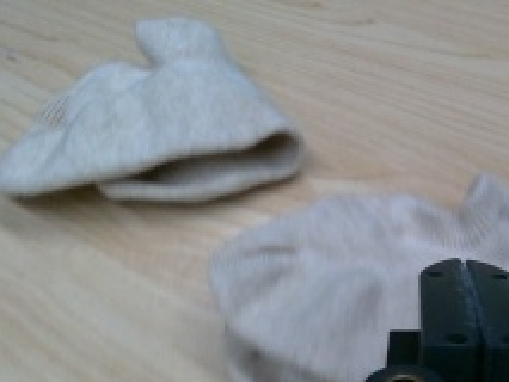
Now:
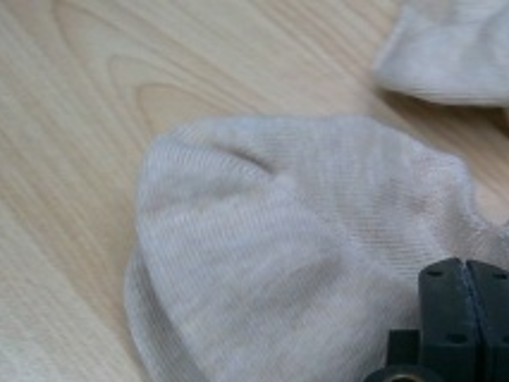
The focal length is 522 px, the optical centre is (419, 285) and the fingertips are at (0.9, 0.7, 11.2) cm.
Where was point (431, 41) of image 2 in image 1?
[22, 150]
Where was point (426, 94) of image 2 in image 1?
[18, 190]
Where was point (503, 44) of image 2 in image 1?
[73, 138]
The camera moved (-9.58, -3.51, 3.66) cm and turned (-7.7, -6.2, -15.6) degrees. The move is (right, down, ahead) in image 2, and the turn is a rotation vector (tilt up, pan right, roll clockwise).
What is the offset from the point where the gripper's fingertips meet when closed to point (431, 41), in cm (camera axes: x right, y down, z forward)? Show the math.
Match in image 1: (22, 150)
Lens distortion: small
With the camera's turn undone = (22, 150) rotated by (7.7, 6.2, 15.6) degrees = (143, -10)
Shift in x = 143 − 431 = -288 px
Pixels from centre = 143 − 419 = -276 px
Depth = (focal length × move right − pixels from centre × move ahead) / shift = (522 × (-9.58) − (-276) × 3.66) / (-288) = (-5000.76 − (-1010.16)) / (-288) = -3990.6 / (-288) = 13.9 cm
Right of the camera = (x − centre x) × depth / focal length = (431 − 419) × 13.9 / 522 = 0.3 cm
Down from the camera = (y − centre y) × depth / focal length = (41 − 285) × 13.9 / 522 = -6.5 cm
Offset = (right, down, depth) − fingertips = (0.3, -6.5, 13.9) − (0.9, 0.7, 11.2) = (-0.6, -7.2, 2.7) cm
Between the fingers? no
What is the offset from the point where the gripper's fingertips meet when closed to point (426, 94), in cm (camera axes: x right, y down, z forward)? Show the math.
Match in image 1: (18, 190)
Lens distortion: small
With the camera's turn undone = (18, 190) rotated by (7.7, 6.2, 15.6) degrees = (132, 30)
Shift in x = 132 − 426 = -294 px
Pixels from centre = 132 − 419 = -287 px
Depth = (focal length × move right − pixels from centre × move ahead) / shift = (522 × (-9.58) − (-287) × 3.66) / (-294) = (-5000.76 − (-1050.42)) / (-294) = -3950.34 / (-294) = 13.4 cm
Right of the camera = (x − centre x) × depth / focal length = (426 − 419) × 13.4 / 522 = 0.2 cm
Down from the camera = (y − centre y) × depth / focal length = (94 − 285) × 13.4 / 522 = -4.9 cm
Offset = (right, down, depth) − fingertips = (0.2, -4.9, 13.4) − (0.9, 0.7, 11.2) = (-0.7, -5.6, 2.2) cm
Between the fingers? no
